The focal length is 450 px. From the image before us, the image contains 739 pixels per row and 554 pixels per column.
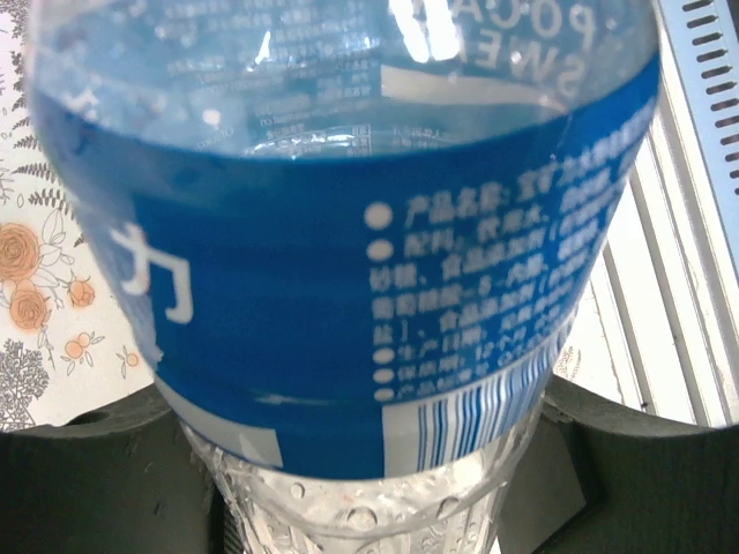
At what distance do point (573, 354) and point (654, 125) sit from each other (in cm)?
15.8

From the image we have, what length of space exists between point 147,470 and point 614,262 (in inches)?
11.79

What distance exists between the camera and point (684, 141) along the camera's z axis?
28.9 cm

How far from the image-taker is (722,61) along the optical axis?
0.287 metres

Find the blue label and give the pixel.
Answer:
[348,266]

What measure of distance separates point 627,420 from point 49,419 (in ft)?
1.184

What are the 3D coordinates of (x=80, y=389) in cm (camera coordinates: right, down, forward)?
(-19.6, 7.7, 30.8)

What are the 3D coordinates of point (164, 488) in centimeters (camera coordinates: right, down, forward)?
(-3.2, 3.4, 7.2)

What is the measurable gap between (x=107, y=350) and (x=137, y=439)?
0.283m

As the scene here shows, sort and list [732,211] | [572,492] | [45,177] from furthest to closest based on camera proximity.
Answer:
[45,177] > [732,211] > [572,492]

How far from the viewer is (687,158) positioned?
0.289 meters

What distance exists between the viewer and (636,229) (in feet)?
0.953

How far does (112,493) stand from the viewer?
2.27 inches

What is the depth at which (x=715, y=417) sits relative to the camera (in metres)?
0.289

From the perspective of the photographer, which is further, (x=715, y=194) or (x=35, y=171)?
(x=35, y=171)

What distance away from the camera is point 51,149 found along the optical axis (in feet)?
1.006

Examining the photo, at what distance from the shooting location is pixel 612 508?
61 millimetres

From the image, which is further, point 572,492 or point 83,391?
point 83,391
